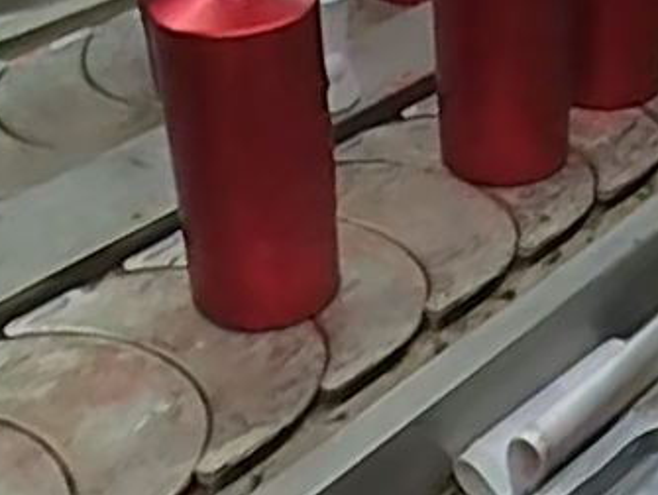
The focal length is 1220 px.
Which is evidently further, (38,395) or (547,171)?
(547,171)

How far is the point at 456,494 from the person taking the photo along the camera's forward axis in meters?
0.623

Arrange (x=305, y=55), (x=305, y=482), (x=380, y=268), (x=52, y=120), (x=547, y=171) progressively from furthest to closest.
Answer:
1. (x=52, y=120)
2. (x=547, y=171)
3. (x=380, y=268)
4. (x=305, y=55)
5. (x=305, y=482)

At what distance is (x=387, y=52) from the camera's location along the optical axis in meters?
1.049

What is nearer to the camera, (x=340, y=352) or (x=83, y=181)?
(x=340, y=352)

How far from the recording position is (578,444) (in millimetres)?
598

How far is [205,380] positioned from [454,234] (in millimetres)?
178

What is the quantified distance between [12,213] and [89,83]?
0.684 feet

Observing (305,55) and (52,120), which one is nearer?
(305,55)

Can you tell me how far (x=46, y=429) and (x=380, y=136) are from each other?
31.5 centimetres

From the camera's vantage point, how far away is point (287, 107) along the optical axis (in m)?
0.618

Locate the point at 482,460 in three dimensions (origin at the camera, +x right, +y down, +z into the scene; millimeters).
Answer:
(76, 105, 613)

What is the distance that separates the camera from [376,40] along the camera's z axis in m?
1.058

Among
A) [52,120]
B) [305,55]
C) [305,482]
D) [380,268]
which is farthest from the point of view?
[52,120]

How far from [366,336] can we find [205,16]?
18.1 centimetres

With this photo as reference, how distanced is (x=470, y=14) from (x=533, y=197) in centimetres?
11.8

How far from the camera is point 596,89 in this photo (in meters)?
0.822

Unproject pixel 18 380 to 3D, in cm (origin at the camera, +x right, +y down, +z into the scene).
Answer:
(-15.8, 6.7, 64.7)

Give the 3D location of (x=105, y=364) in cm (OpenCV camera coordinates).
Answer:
(-11.6, 6.0, 65.5)

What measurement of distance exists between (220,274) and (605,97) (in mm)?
317

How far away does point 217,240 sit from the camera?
25.89 inches

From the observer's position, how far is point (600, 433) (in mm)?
603

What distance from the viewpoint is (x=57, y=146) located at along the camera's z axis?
2.776 ft
